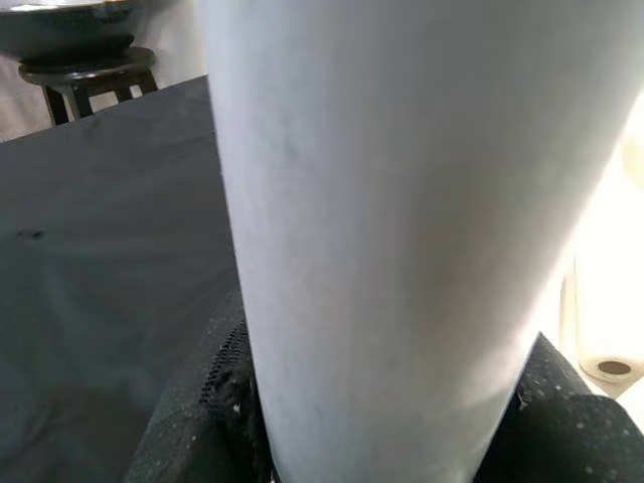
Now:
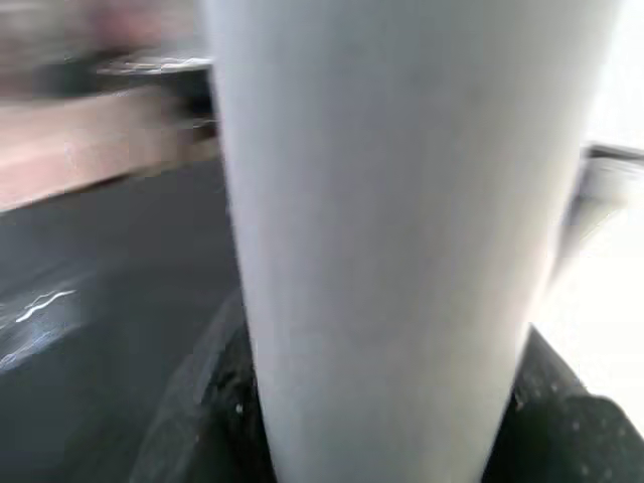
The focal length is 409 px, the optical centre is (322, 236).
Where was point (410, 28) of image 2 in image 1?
out of view
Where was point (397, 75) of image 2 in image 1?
out of view
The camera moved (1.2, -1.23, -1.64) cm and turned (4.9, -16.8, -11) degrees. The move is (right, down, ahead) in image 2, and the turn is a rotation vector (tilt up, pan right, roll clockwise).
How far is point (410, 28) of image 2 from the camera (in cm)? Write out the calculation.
Same point in image 1: out of view, so can't triangulate
Depth by eye ≈ 4.0 cm
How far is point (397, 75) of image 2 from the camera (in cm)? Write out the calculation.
Same point in image 1: out of view, so can't triangulate
Depth by eye ≈ 4.2 cm
